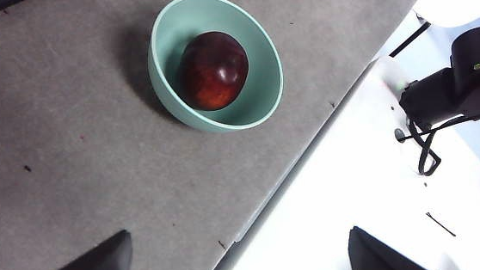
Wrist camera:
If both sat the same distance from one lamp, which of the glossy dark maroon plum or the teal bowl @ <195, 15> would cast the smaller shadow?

The glossy dark maroon plum

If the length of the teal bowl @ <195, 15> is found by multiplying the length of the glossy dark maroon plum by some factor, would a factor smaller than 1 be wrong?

Yes

